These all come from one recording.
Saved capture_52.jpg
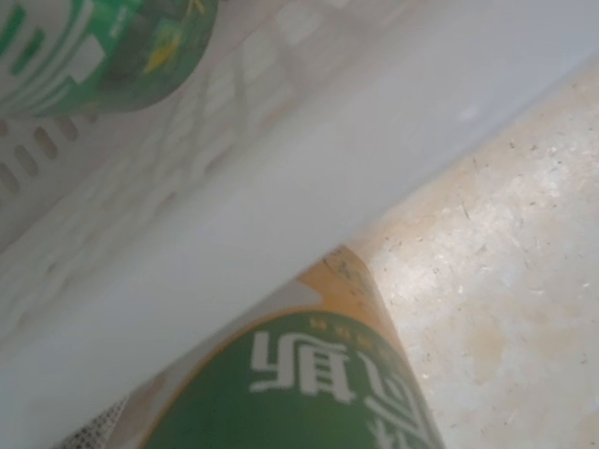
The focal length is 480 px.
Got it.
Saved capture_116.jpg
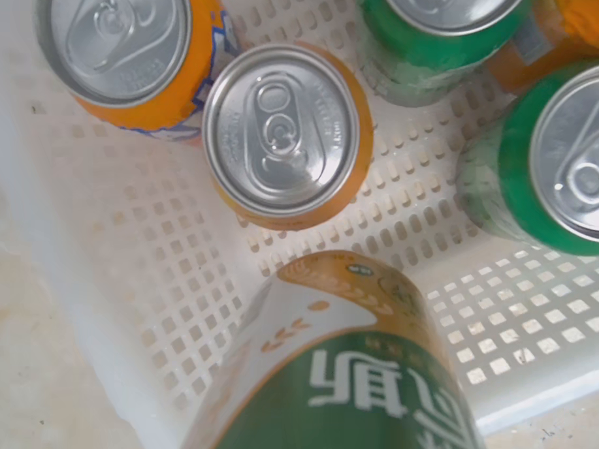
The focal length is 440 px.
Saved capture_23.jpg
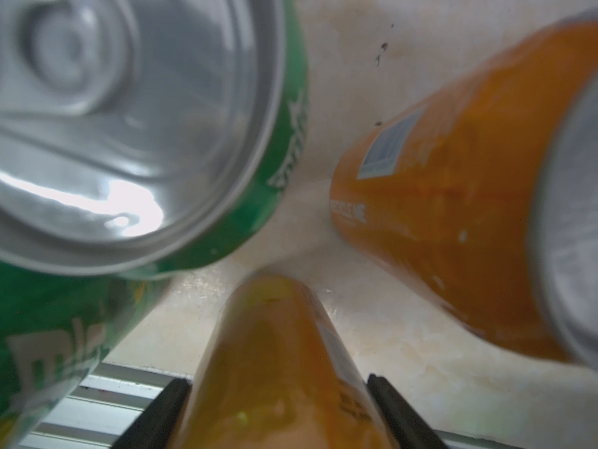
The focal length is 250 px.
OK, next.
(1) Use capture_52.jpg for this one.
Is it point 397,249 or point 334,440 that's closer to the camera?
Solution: point 334,440
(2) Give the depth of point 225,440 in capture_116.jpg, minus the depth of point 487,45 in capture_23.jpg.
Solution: -3.0 inches
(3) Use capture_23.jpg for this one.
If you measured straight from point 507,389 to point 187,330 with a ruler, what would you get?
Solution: 8.6 inches
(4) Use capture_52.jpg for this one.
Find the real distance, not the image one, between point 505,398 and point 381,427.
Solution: 5.1 inches
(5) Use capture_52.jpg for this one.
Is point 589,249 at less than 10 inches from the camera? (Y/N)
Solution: Y
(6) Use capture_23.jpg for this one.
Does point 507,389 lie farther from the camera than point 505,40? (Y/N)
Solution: Y
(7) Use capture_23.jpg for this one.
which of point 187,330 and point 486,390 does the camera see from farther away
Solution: point 486,390
